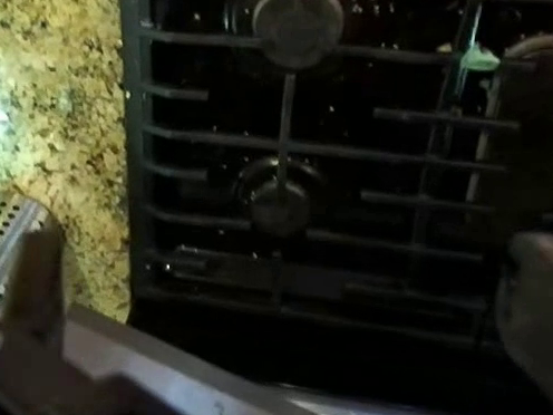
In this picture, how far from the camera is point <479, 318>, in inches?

Approximately 34.8 in.

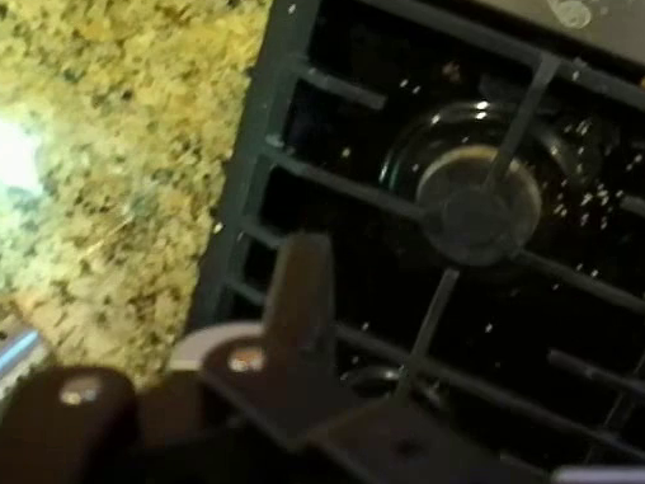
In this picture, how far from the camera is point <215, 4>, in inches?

Approximately 22.8 in.

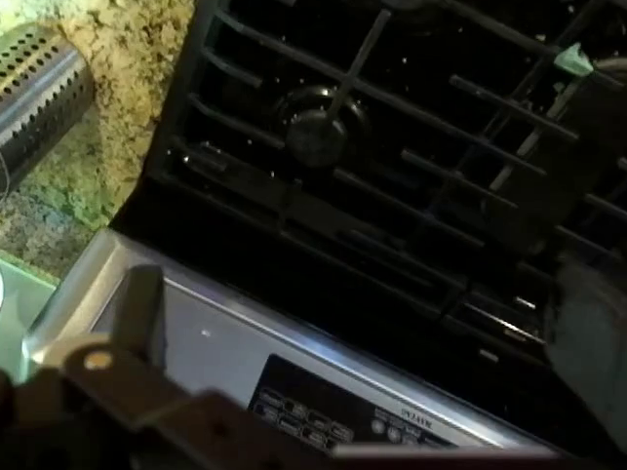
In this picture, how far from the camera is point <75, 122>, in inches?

Approximately 29.5 in.

